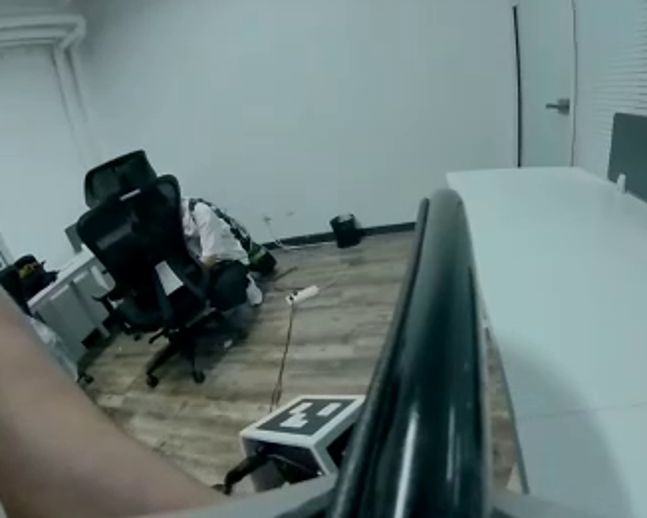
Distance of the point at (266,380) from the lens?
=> 146.8 cm
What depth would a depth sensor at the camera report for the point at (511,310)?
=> 36.0 cm
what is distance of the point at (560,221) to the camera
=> 57.6 cm
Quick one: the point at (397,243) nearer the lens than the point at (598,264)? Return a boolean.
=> false
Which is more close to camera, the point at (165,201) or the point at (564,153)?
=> the point at (564,153)
